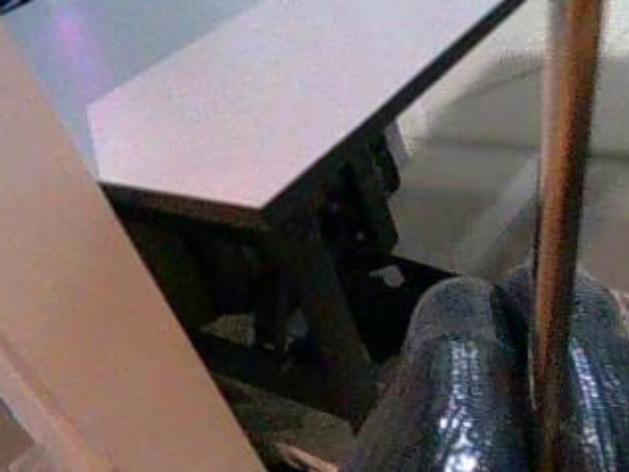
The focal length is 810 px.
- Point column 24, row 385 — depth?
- Maybe 518 mm.
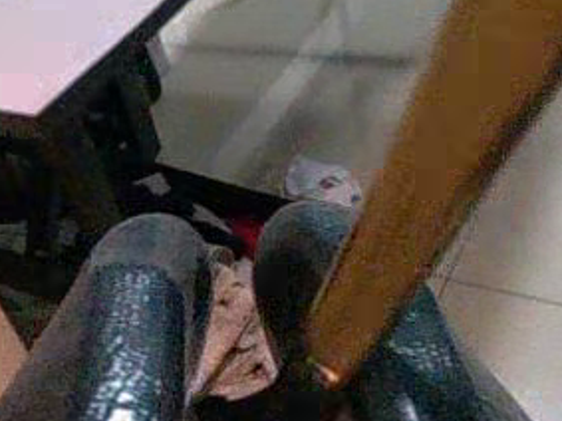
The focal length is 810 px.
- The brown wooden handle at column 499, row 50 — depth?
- Maybe 53 mm.
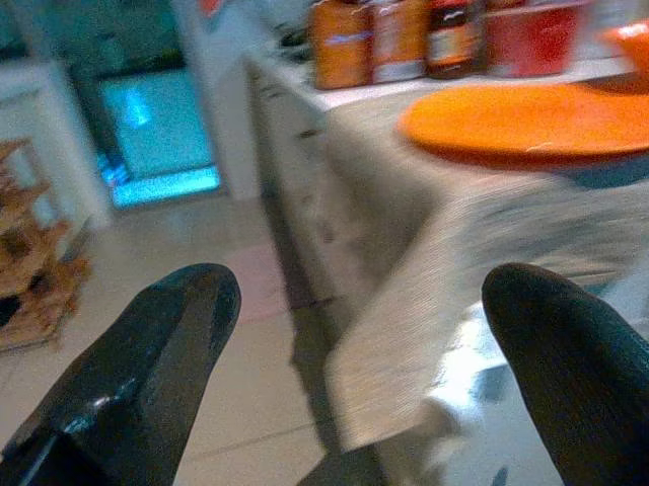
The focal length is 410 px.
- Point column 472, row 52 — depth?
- Maybe 639 mm.
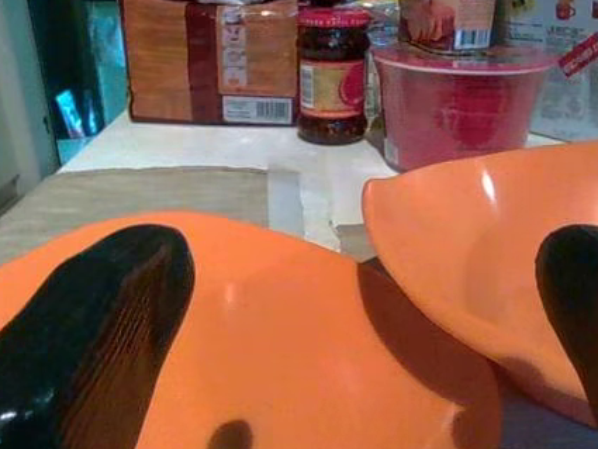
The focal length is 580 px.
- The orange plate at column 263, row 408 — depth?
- Maybe 206 mm.
